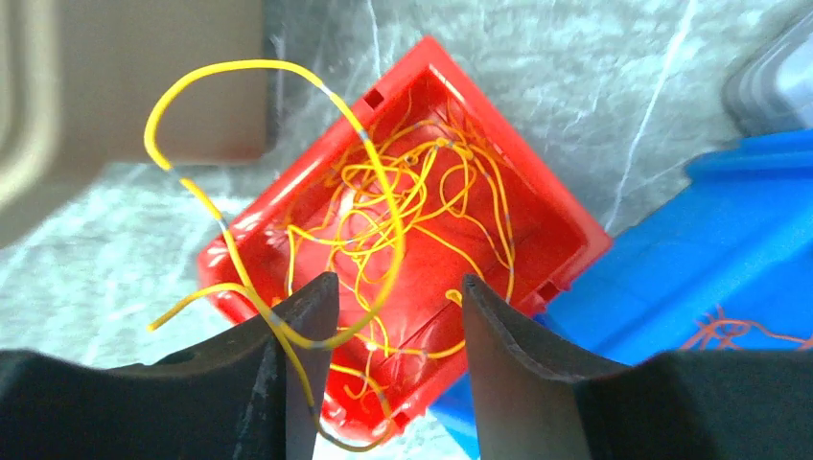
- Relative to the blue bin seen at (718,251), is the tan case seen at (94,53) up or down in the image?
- up
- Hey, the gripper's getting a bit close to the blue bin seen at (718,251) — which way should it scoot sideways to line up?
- right
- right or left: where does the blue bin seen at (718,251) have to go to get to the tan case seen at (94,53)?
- left
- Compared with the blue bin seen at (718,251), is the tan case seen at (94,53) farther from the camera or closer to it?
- closer
